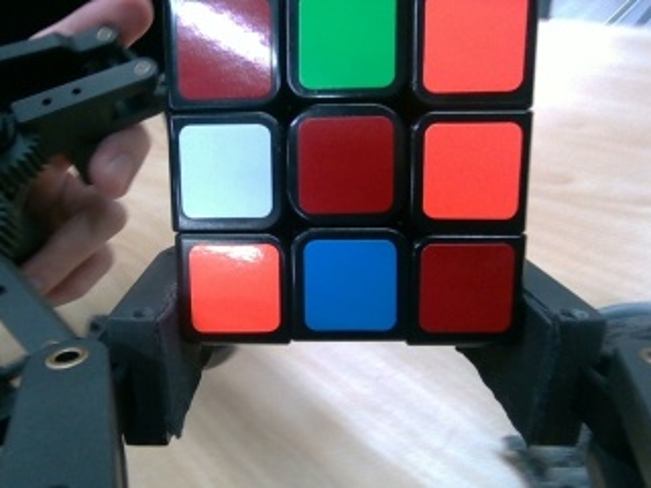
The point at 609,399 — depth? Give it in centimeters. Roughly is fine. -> 7
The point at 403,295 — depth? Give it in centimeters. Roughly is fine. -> 8
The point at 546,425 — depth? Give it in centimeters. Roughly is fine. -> 7
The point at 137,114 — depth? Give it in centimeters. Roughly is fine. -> 16
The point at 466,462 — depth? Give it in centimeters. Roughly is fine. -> 18
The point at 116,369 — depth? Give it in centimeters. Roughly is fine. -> 7
